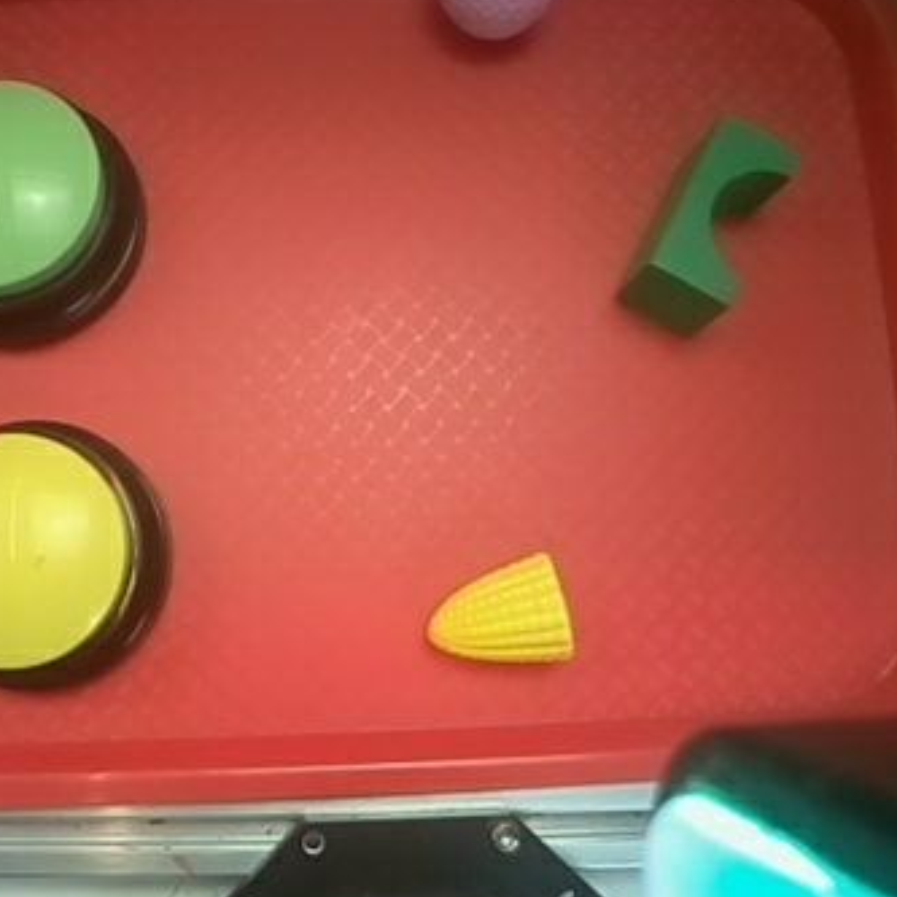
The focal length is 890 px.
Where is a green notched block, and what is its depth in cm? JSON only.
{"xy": [699, 227], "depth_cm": 28.0}
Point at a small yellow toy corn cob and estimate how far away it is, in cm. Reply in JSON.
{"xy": [502, 612], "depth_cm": 28.9}
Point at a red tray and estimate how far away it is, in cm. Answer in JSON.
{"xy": [316, 744], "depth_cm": 29.0}
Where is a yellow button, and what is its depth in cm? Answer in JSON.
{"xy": [20, 550], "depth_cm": 25.7}
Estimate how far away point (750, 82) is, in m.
0.316
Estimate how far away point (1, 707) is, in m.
0.295
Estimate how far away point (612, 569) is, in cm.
30.0
